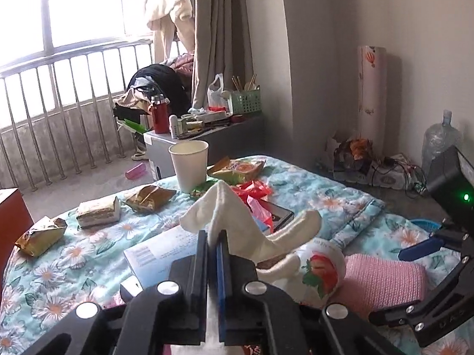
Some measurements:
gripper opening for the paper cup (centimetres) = 6
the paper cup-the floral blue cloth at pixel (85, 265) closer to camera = floral blue cloth
